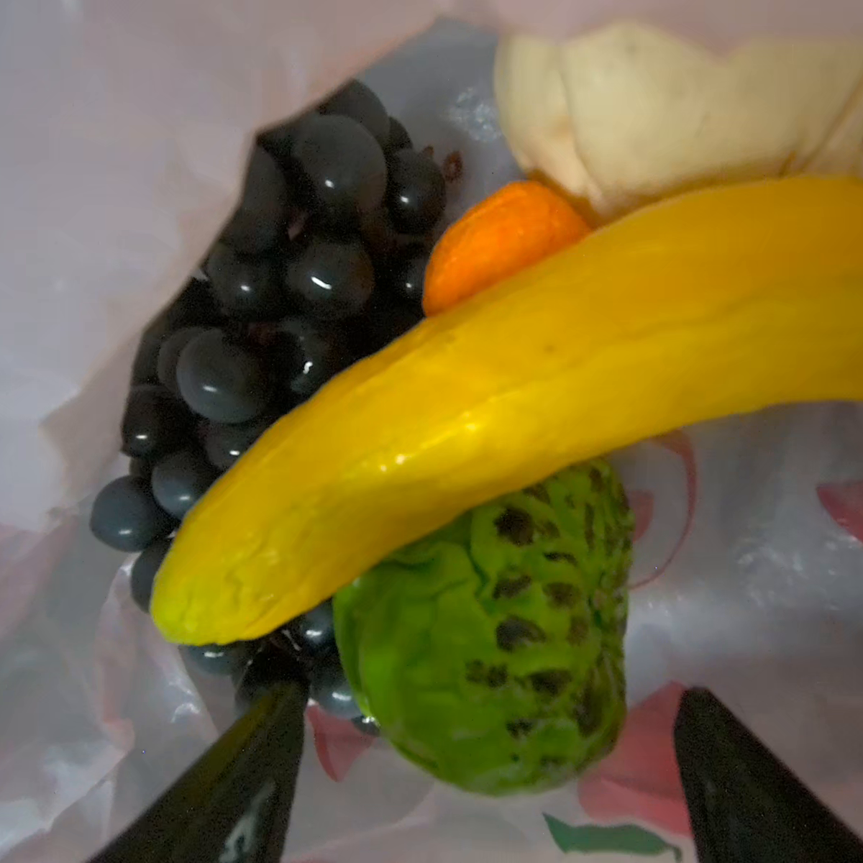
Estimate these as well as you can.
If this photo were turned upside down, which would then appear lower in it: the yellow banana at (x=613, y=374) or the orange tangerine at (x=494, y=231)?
the orange tangerine
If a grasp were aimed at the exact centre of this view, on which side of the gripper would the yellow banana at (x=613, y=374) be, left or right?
right
